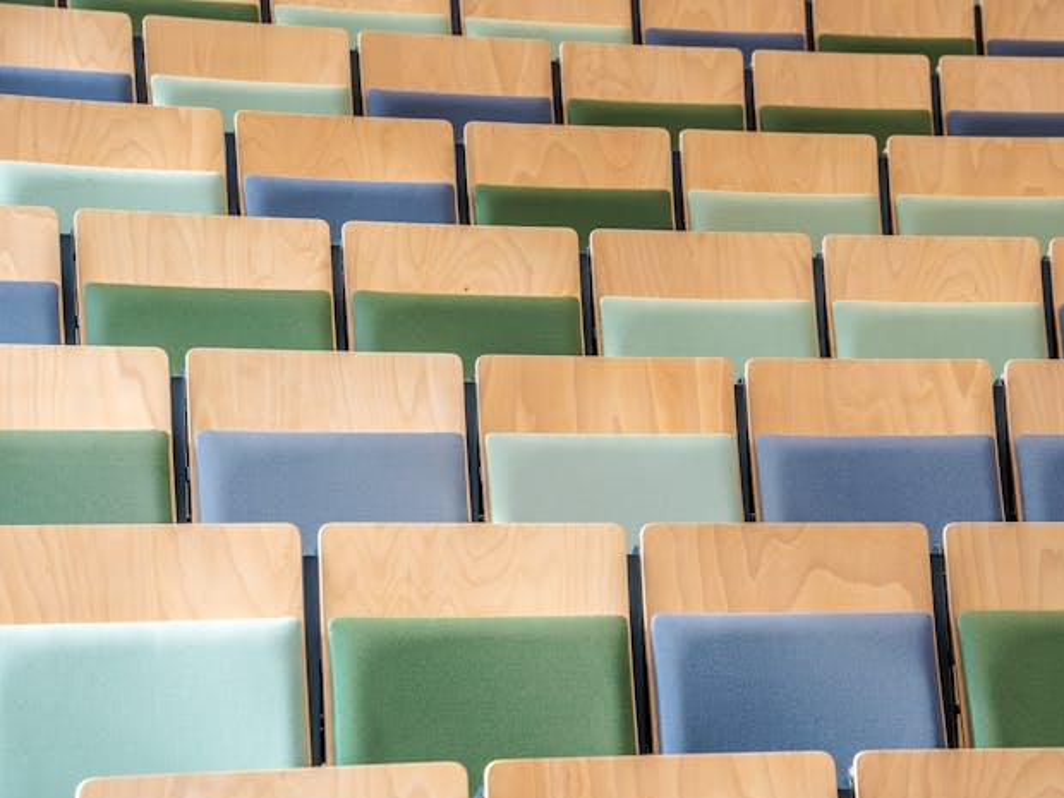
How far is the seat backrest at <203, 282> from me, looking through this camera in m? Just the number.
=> 4.94
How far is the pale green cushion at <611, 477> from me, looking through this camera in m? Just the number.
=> 4.53
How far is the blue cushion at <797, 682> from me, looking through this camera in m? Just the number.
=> 4.01
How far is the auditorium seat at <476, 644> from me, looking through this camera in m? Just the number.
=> 3.95
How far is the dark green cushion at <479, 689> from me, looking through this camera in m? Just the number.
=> 3.93
